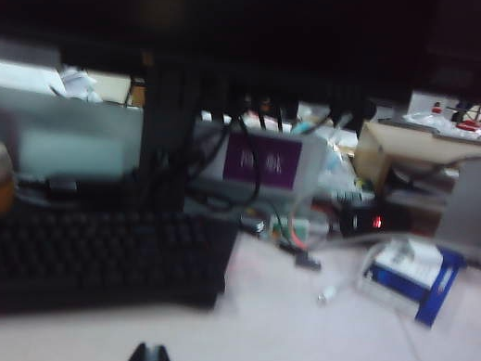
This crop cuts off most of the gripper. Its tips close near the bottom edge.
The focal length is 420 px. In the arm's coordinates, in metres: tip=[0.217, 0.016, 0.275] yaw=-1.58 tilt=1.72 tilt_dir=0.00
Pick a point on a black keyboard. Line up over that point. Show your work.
Black keyboard: pixel (55, 255)
Spot straight below the gripper: below the picture
Gap right in the picture ≈ -0.133 m
Gap up in the picture ≈ 0.354 m
Picture right, in the arm's axes = (cos(yaw), sin(yaw)) = (cos(-1.58), sin(-1.58)) = (-0.009, -1.000)
Picture up, in the arm's axes = (-sin(yaw), cos(yaw)) = (1.000, -0.009)
Move = gap right × picture right + gap up × picture up = -0.133 × (-0.009, -1.000) + 0.354 × (1.000, -0.009) = (0.355, 0.130) m
Goal = tip + move = (0.217, 0.016) + (0.355, 0.130) = (0.572, 0.146) m
Length of the move = √(0.355² + 0.130²) = 0.378 m
Lined up already (within 0.02 m)? 0.378 ≥ 0.02, so no
